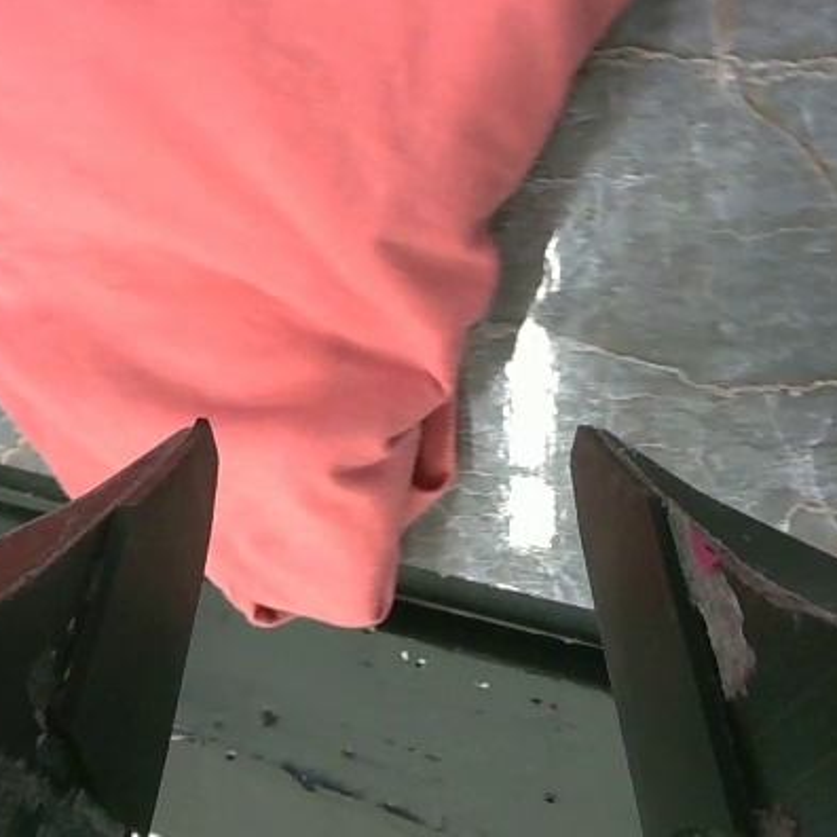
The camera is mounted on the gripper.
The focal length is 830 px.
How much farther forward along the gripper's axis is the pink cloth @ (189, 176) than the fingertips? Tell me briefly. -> 8.6 cm forward.
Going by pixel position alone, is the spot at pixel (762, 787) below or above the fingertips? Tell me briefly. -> In the photo, the spot at pixel (762, 787) is below the fingertips.
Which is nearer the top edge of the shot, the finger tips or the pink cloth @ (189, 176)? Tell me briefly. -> The pink cloth @ (189, 176) is closer to the top edge than the finger tips.
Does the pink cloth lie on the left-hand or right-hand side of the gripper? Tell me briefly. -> Looks like left.
